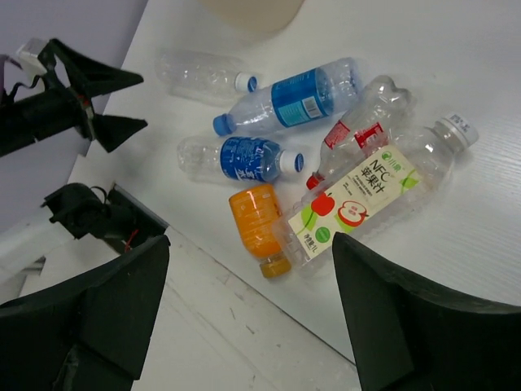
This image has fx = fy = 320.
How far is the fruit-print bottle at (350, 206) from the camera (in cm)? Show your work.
True size ≈ 22.7 cm
Opposite edges: (284, 253), (469, 123)
Size in pixels = √((469 - 284)² + (253 - 123)²) = 226 px
Distance = focal length · true size / size in pixels = 320 · 22.7 / 226 = 32.1 cm
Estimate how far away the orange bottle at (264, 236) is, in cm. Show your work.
True size ≈ 11.6 cm
Opposite edges: (249, 189), (278, 275)
Size in pixels = √((278 - 249)² + (275 - 189)²) = 91 px
Distance = focal length · true size / size in pixels = 320 · 11.6 / 91 = 40.8 cm
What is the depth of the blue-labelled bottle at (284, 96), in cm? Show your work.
True size ≈ 6.0 cm
Opposite edges: (279, 81), (295, 125)
Size in pixels = √((295 - 279)² + (125 - 81)²) = 47 px
Distance = focal length · true size / size in pixels = 320 · 6.0 / 47 = 40.9 cm
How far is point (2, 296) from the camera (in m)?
0.843
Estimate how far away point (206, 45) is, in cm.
60.3
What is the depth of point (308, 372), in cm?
40.4
